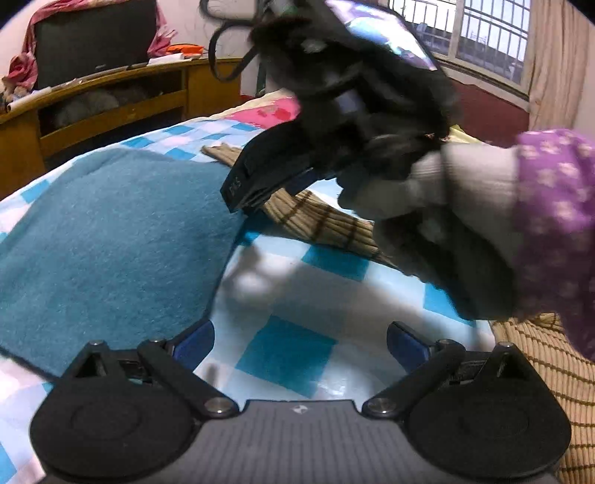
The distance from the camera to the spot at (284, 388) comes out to 16.1 cm.
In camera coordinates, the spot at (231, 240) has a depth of 23.3 cm.
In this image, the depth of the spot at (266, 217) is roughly 28.9 cm.
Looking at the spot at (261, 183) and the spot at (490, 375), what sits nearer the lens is the spot at (490, 375).
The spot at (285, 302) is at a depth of 21.6 cm.
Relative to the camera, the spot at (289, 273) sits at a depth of 23.5 cm.
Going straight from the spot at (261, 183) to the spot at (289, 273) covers 10.2 cm.
